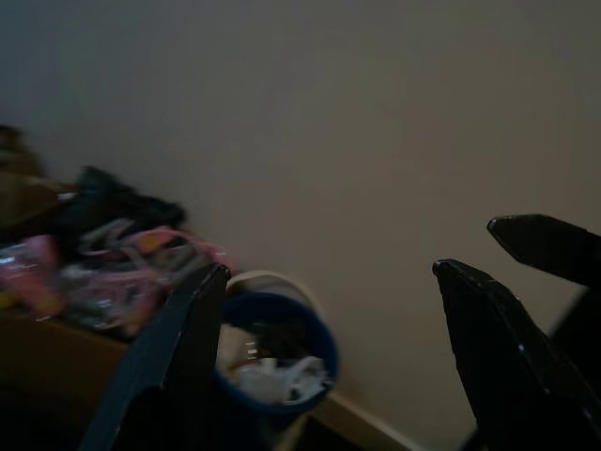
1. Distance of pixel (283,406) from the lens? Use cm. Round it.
68 cm
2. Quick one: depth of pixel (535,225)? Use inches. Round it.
9 in
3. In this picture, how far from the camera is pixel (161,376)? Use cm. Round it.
7 cm
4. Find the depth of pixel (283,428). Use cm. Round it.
76 cm
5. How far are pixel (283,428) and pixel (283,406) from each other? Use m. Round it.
0.12 m
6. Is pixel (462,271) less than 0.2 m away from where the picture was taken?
yes
